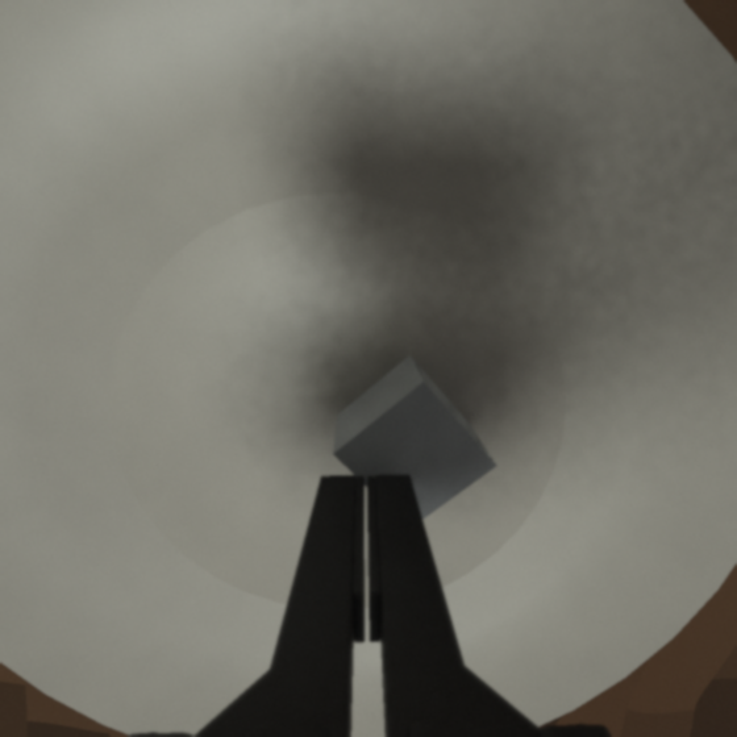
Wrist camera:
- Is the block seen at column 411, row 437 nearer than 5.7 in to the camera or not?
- Yes.
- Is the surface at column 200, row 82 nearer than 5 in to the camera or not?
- Yes.
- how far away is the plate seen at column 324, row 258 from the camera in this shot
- ~4.1 in.
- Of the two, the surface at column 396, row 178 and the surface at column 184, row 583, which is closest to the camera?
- The surface at column 396, row 178.
